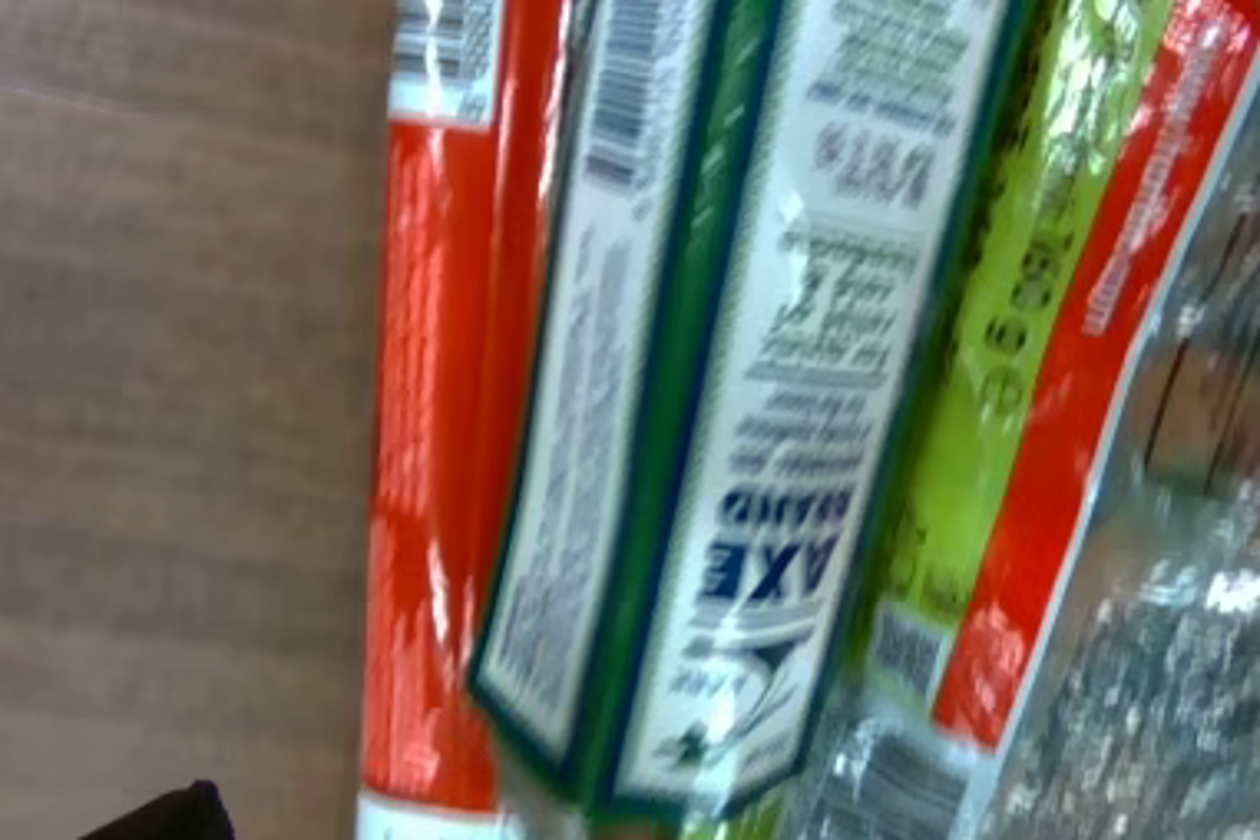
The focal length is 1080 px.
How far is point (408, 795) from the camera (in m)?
0.128
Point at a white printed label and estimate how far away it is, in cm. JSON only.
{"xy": [894, 14], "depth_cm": 9.1}
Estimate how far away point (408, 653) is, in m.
0.123
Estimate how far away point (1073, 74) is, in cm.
10.3
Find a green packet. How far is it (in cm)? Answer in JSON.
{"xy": [811, 14], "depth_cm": 8.8}
